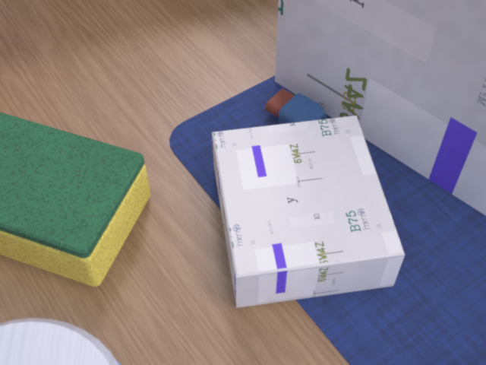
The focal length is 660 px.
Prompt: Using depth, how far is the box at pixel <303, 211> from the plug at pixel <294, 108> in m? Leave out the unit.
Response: 0.077

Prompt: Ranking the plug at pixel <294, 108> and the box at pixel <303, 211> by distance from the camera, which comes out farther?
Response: plug

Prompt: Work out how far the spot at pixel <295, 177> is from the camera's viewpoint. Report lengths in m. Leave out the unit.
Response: 0.293

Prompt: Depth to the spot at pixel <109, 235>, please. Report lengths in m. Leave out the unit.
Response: 0.285

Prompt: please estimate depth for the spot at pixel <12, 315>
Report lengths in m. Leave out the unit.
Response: 0.284

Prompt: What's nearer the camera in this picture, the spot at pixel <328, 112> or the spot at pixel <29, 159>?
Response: spot at pixel <29, 159>

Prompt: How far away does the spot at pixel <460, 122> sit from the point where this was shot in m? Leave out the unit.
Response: 0.289

